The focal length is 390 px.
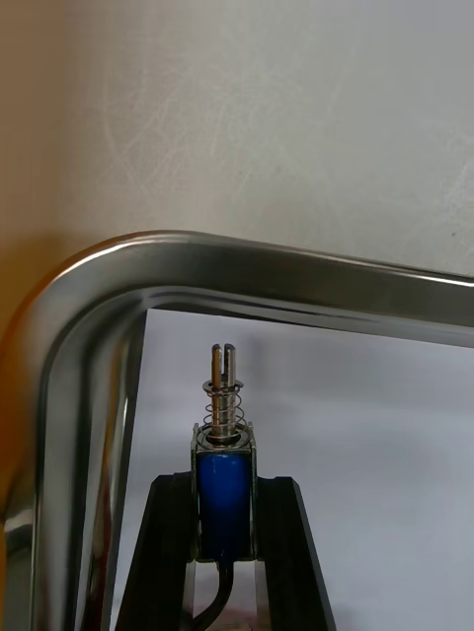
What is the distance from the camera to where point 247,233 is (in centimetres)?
11.1

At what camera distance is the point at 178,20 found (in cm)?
9.7

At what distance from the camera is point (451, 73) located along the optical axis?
0.11 meters

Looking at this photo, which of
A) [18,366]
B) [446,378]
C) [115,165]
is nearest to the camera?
[18,366]

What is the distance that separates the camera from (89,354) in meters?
0.10

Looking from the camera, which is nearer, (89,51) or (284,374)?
(89,51)

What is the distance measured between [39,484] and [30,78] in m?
0.10

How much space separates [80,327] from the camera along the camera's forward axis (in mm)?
85

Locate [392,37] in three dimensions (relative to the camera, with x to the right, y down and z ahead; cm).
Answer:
(4.5, -7.3, 10.4)

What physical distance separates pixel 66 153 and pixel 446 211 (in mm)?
111

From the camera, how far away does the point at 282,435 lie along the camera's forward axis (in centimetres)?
12.6

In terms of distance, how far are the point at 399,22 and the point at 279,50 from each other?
0.03 m

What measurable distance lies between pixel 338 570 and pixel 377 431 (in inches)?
2.27

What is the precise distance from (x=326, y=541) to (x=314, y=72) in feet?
0.50

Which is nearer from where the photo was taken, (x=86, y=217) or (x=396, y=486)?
(x=86, y=217)

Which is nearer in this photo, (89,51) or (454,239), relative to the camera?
(89,51)

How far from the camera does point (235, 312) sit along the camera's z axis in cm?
11.4

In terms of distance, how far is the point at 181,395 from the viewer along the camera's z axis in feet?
0.39

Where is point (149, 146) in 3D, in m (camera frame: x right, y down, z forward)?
(-0.021, -0.043, 0.103)

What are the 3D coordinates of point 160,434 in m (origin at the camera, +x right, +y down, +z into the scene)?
(-0.021, 0.040, 0.121)

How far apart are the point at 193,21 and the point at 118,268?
0.07 meters

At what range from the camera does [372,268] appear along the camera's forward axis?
0.09 m

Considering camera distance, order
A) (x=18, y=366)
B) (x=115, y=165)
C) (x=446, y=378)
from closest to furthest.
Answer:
(x=18, y=366) < (x=115, y=165) < (x=446, y=378)
